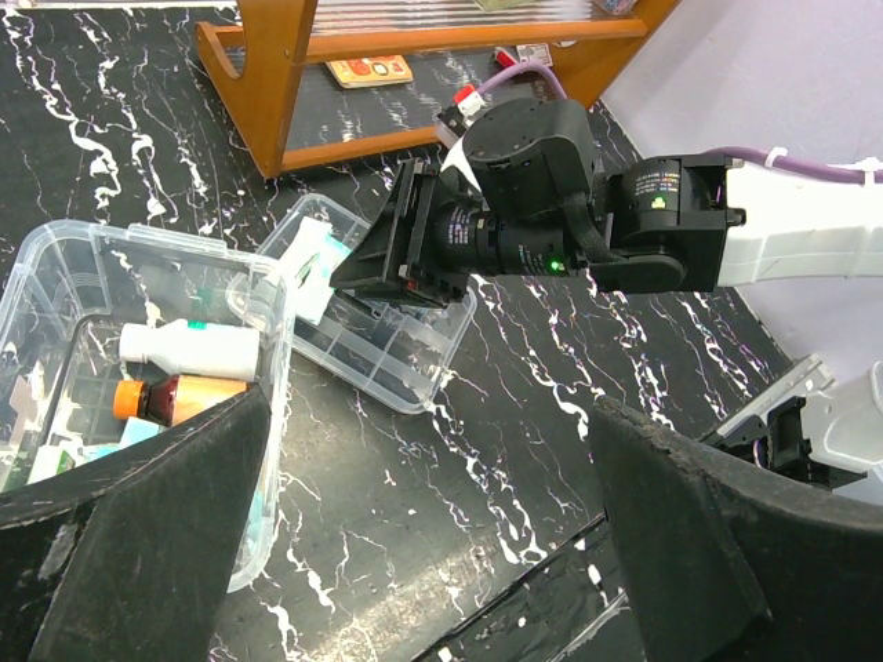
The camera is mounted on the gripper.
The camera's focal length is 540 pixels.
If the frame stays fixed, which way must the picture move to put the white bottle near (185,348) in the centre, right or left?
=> right
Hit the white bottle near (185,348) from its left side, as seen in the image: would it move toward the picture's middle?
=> yes
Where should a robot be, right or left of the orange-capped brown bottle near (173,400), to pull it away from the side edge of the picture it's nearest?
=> right
